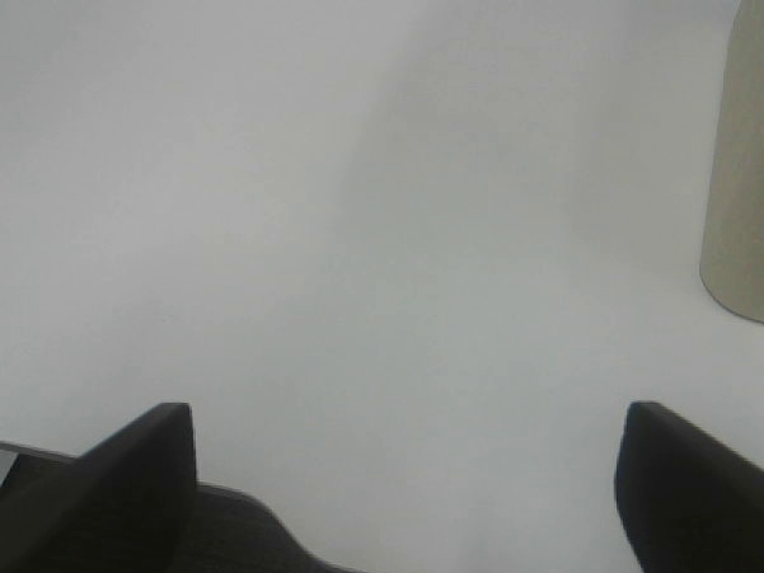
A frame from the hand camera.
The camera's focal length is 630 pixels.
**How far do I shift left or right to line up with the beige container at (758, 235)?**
right 7.7 in

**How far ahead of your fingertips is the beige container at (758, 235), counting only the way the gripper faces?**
9.0 in

